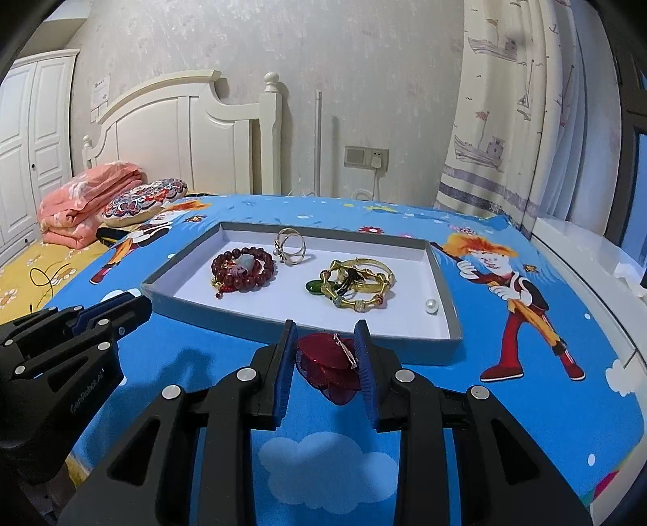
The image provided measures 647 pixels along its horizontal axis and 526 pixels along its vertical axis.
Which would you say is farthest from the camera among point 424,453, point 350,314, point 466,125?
point 466,125

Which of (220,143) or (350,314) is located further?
(220,143)

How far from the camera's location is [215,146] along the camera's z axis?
934 mm

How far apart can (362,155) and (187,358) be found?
3.103ft

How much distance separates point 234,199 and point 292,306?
37.4cm

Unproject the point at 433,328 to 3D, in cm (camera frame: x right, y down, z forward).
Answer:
(9.9, 5.7, 21.0)

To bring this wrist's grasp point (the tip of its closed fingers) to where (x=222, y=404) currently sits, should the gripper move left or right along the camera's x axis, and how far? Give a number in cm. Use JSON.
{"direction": "left", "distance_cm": 3.1}

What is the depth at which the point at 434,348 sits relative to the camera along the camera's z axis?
165 millimetres

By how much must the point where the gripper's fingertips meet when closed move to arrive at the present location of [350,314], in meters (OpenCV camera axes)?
(0.022, 0.007, 0.099)

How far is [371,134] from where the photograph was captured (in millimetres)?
873

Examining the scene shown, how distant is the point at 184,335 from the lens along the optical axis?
19.4 cm

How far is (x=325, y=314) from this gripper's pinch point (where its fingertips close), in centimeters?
9.9

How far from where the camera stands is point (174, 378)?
0.155 m

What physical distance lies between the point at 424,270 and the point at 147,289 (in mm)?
308

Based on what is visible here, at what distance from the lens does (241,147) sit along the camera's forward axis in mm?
919

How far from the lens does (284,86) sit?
812 mm

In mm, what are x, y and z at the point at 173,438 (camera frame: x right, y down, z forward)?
(-40, 45, 44)

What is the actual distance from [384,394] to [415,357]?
0.389 feet

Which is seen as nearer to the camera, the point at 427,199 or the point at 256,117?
the point at 256,117

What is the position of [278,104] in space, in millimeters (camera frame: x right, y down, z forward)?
(-184, -634, 812)

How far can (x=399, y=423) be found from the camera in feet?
0.202

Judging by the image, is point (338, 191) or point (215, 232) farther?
point (338, 191)

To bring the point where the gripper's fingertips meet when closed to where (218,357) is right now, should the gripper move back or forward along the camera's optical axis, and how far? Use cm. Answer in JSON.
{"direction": "forward", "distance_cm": 5.0}

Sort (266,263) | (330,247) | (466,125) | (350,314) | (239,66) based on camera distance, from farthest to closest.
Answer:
(239,66), (466,125), (330,247), (266,263), (350,314)

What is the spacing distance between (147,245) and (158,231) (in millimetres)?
57

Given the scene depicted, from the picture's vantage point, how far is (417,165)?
902 mm

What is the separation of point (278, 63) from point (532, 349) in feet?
3.806
